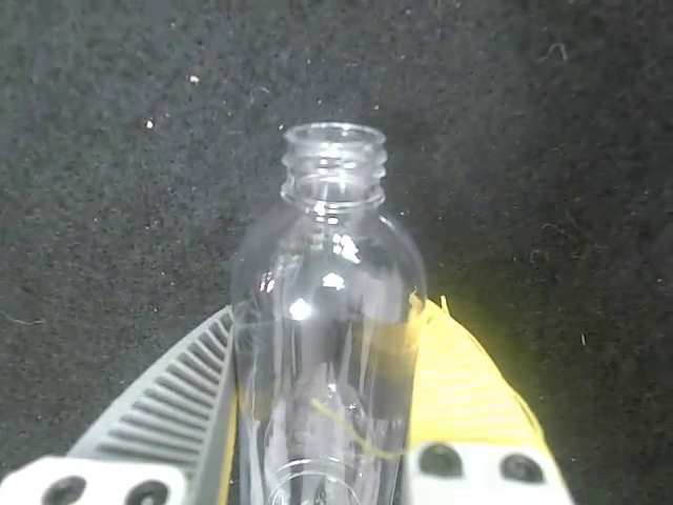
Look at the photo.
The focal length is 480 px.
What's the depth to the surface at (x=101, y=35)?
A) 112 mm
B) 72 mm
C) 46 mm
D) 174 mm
A
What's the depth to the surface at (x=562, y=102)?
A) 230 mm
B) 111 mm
B
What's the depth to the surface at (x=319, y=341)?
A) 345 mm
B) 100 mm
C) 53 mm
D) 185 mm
B
